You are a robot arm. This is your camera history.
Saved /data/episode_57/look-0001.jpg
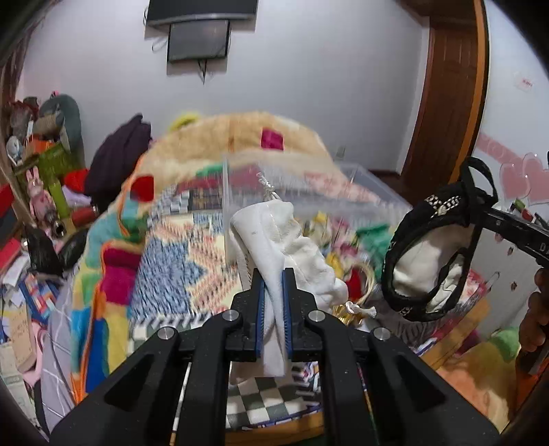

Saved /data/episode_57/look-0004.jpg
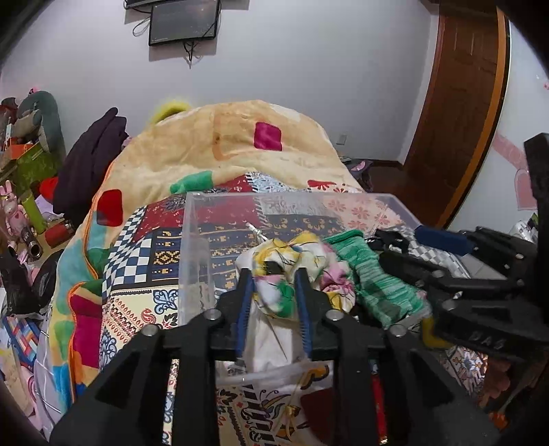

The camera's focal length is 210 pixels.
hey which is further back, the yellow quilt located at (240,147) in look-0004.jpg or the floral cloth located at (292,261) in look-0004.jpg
the yellow quilt
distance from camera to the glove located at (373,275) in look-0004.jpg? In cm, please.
approx. 15.7 centimetres
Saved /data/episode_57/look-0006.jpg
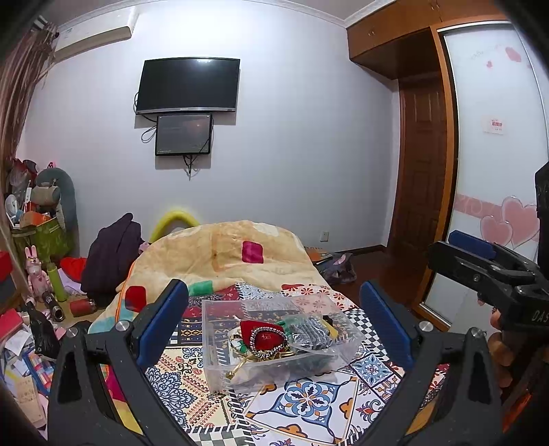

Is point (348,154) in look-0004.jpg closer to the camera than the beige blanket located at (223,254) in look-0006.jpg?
nope
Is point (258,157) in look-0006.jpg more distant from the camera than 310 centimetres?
nope
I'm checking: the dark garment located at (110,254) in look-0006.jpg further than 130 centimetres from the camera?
nope
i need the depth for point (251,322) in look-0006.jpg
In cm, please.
approx. 31.2 centimetres
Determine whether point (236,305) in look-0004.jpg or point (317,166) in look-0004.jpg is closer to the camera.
point (236,305) in look-0004.jpg
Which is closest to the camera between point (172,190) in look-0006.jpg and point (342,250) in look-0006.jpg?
point (172,190) in look-0006.jpg
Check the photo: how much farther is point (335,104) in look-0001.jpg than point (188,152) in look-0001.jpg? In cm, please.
approx. 85.3 centimetres
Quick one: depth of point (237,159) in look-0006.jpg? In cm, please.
approx. 148.3 centimetres
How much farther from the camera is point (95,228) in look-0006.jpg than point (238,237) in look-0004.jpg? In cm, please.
97.3 centimetres
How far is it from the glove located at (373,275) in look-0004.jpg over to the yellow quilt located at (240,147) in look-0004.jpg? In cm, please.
approx. 47.6 centimetres
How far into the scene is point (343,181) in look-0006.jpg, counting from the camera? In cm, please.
approx. 184.8 centimetres
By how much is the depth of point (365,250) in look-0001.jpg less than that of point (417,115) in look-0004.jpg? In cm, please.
133.0 centimetres
